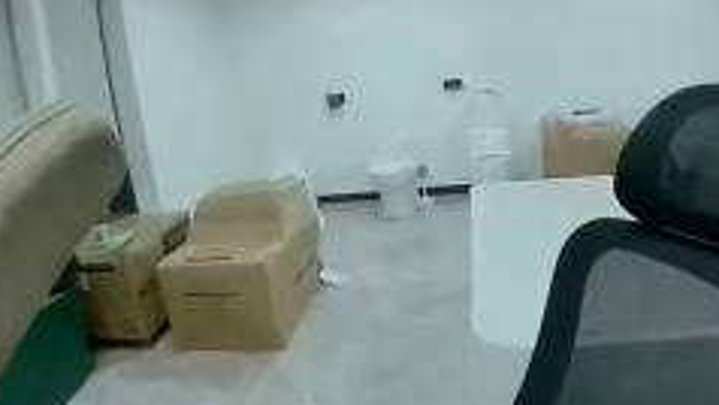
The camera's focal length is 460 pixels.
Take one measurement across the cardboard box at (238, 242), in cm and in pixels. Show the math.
True span ≈ 86.7 cm
Edges: (238, 182), (238, 349)
Span in the image = 349 - 182 = 167 px
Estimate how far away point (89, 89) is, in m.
2.887
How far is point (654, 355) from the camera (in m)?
0.464
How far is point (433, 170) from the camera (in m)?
4.350
